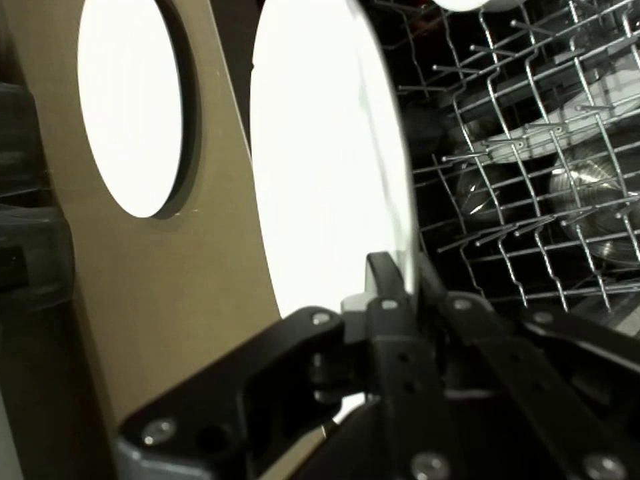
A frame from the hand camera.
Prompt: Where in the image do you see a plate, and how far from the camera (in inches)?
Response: (330,154), 8.3 inches

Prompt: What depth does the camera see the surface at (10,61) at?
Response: Roughly 28.4 inches.

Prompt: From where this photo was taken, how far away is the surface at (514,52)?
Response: The depth is 19.7 inches.

